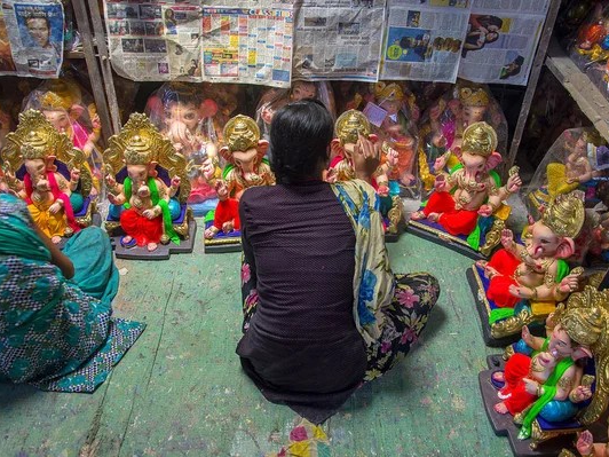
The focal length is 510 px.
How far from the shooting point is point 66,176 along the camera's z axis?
3.28 meters

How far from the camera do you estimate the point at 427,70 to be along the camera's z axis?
3.54 metres

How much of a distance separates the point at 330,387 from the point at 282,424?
12.1 inches

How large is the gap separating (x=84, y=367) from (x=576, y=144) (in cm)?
321

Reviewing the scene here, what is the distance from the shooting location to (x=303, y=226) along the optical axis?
1.99 metres

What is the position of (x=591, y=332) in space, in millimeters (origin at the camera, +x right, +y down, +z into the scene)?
(1091, 396, 1951)

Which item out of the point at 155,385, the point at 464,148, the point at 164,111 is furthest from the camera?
the point at 164,111

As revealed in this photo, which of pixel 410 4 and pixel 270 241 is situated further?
pixel 410 4

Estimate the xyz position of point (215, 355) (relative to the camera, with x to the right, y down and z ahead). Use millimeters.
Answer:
(-471, 675, 2720)

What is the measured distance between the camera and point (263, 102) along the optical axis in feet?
12.5

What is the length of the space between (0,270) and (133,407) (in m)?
0.93

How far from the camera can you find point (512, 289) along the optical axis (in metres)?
2.62

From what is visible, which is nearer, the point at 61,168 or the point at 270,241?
the point at 270,241

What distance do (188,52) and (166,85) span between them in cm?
41

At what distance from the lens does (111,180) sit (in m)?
3.17

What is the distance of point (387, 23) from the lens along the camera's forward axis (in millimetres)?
3378

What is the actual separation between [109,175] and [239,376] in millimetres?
1515

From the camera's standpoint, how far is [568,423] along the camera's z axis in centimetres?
221

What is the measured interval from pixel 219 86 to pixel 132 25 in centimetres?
76

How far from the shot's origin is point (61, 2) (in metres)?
3.27

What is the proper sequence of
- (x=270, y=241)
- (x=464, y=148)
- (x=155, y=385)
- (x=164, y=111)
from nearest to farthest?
(x=270, y=241), (x=155, y=385), (x=464, y=148), (x=164, y=111)

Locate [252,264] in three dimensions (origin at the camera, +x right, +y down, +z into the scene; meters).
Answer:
(-0.24, 0.16, 2.35)
